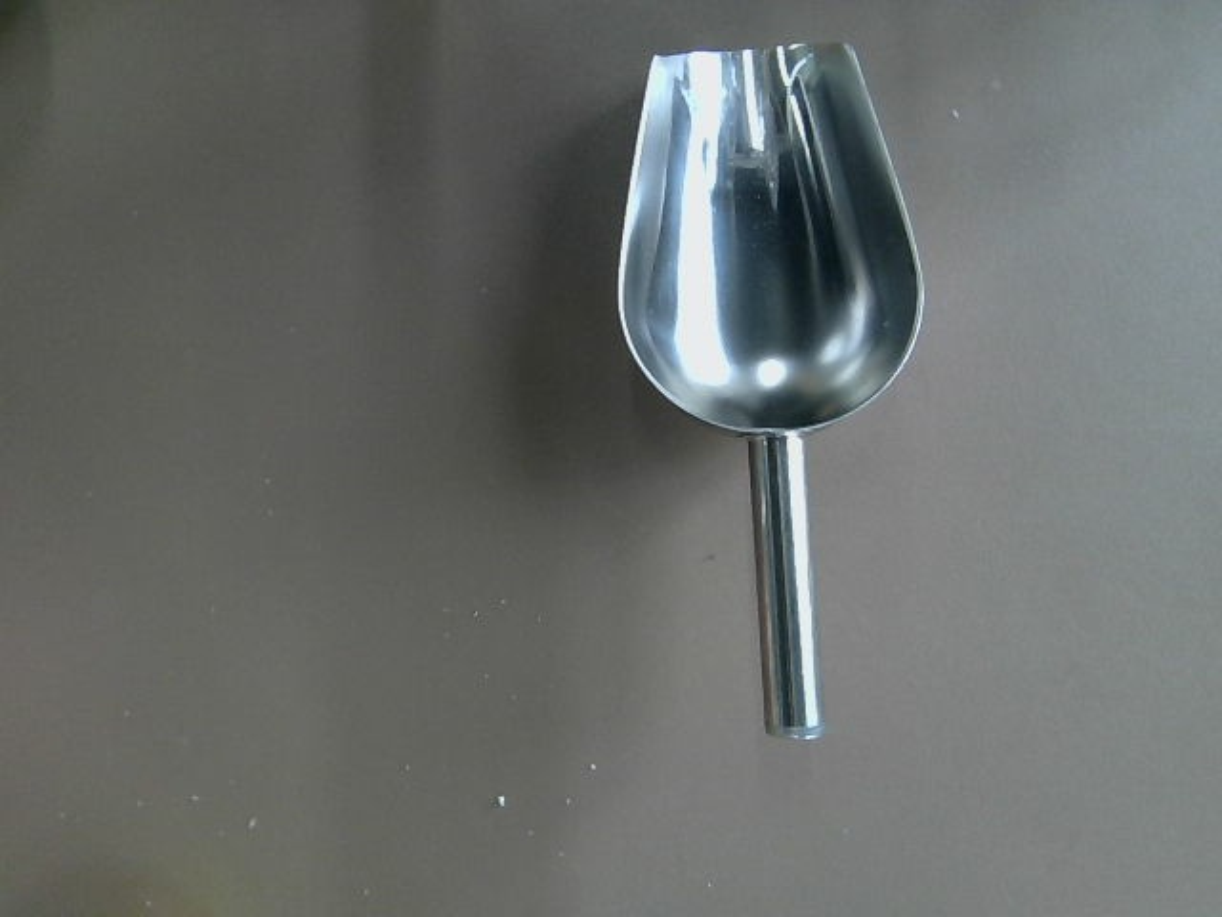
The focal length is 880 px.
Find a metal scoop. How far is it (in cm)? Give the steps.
Position in the image: (772, 249)
Edge pixels: (771, 48), (771, 732)
Apparent span = 732 - 48 = 684 px
True span ≈ 23.3 cm
Depth = focal length · true span / apparent span = 880 · 23.3 / 684 = 30.0 cm
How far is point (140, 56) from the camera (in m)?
0.339
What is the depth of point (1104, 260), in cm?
31.5
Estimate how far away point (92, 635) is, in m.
0.343
